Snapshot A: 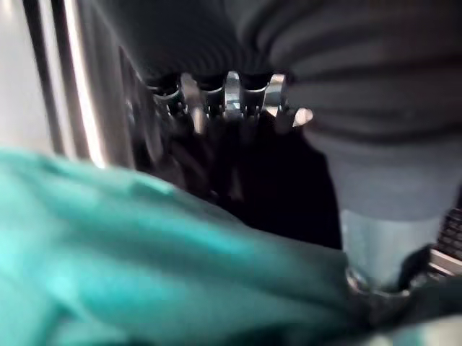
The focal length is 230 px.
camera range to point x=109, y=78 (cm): 15.7
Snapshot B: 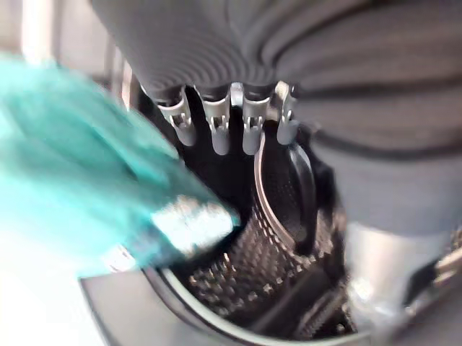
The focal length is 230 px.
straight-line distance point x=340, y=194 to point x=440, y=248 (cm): 3.9
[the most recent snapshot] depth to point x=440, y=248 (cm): 8.0
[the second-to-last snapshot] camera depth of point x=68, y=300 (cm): 7.2
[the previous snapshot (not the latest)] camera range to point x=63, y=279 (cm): 7.3
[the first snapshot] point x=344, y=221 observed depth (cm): 6.7
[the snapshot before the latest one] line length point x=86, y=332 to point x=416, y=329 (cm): 9.8
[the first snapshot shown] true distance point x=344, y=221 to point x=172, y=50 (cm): 6.8
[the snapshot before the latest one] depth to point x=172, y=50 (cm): 6.1
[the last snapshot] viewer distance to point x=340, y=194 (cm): 8.5
